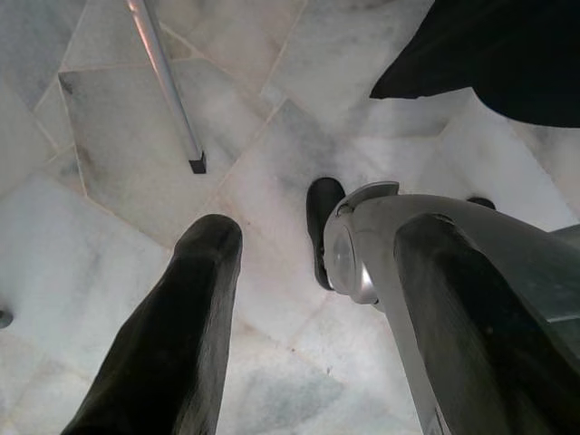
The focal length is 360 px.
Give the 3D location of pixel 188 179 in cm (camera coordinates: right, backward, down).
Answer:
(-17.0, -60.3, -6.7)

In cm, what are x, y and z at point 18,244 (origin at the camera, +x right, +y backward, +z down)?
(-46.2, -61.0, 4.0)

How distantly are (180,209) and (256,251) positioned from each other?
0.477ft

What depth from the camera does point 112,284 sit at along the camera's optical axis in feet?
2.046

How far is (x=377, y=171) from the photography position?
610 millimetres

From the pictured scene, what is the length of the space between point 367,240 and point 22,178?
611 mm

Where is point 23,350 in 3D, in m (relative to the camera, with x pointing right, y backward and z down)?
(-0.471, -0.634, 0.227)

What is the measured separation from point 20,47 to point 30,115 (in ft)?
0.341

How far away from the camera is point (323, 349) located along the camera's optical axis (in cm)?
64.6

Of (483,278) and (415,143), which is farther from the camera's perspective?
(415,143)

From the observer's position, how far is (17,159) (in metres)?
0.591

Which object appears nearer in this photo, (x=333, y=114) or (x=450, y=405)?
(x=450, y=405)

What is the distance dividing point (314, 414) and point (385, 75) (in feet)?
1.977

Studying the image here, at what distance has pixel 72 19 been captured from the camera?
1.852ft

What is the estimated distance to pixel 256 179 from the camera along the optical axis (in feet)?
1.991

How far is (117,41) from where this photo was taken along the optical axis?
57.1 centimetres

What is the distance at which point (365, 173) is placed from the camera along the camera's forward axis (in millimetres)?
610

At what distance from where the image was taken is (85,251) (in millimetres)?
615

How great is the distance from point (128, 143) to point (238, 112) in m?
0.188

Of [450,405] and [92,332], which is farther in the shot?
[92,332]

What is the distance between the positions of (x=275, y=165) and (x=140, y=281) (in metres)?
0.305
